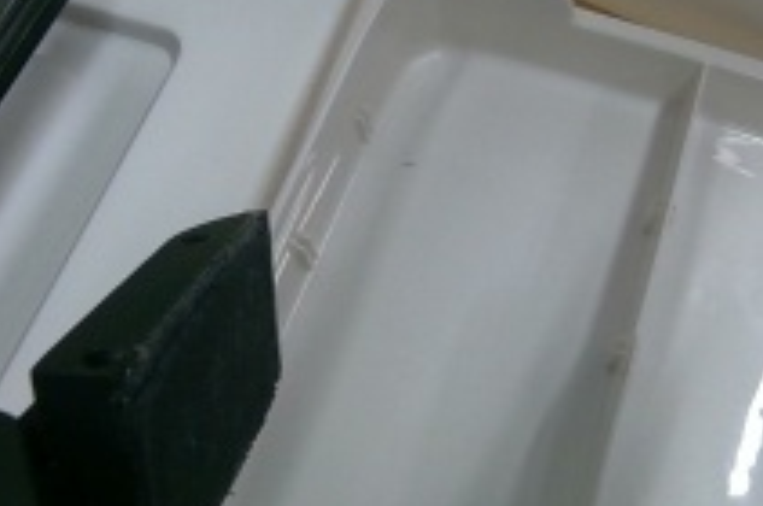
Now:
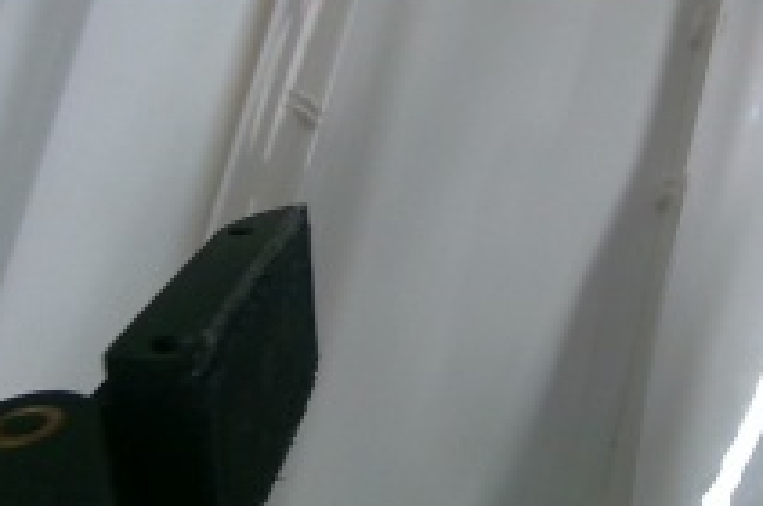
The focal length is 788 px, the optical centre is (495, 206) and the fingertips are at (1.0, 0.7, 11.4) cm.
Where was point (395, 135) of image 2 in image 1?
[381, 283]
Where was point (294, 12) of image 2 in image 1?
[311, 165]
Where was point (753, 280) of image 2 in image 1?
[690, 445]
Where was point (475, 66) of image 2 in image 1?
[457, 231]
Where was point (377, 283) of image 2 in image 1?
[350, 416]
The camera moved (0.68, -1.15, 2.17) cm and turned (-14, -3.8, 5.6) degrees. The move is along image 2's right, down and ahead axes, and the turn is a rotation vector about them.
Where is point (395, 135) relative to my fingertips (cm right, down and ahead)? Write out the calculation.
Same point in image 1: (381, 283)
Lens distortion: small
With the camera's turn undone = (381, 283) rotated by (14, 3.8, -5.6) degrees = (432, 98)
Disparity in x = 432 − 395 = 37 px
Pixels from centre = 432 − 495 = -63 px
Depth = (focal length × move right − pixels from centre × move ahead) ÷ disparity = (788 × 0.68 − (-63) × 2.17) ÷ 37 = (535.84 − (-136.71)) ÷ 37 = 672.55 ÷ 37 = 18.2 cm
Right of the camera = (x − centre x) × depth ÷ focal length = (395 − 495) × 18.2 ÷ 788 = -2.3 cm
Down from the camera = (y − centre y) × depth ÷ focal length = (135 − 206) × 18.2 ÷ 788 = -1.6 cm
Offset = (right, down, depth) − fingertips = (-2.3, -1.6, 18.2) − (1.0, 0.7, 11.4) = (-3.3, -2.3, 6.8) cm
Between the fingers? no
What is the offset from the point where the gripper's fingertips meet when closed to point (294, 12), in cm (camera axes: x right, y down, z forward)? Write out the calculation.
Same point in image 1: (311, 165)
Lens distortion: small
With the camera's turn undone = (311, 165) rotated by (14, 3.8, -5.6) degrees = (346, -16)
Disparity in x = 346 − 294 = 52 px
Pixels from centre = 346 − 495 = -149 px
Depth = (focal length × move right − pixels from centre × move ahead) ÷ disparity = (788 × 0.68 − (-149) × 2.17) ÷ 52 = (535.84 − (-323.33)) ÷ 52 = 859.17 ÷ 52 = 16.5 cm
Right of the camera = (x − centre x) × depth ÷ focal length = (294 − 495) × 16.5 ÷ 788 = -4.2 cm
Down from the camera = (y − centre y) × depth ÷ focal length = (12 − 206) × 16.5 ÷ 788 = -4.1 cm
Offset = (right, down, depth) − fingertips = (-4.2, -4.1, 16.5) − (1.0, 0.7, 11.4) = (-5.2, -4.8, 5.1) cm
Between the fingers? no
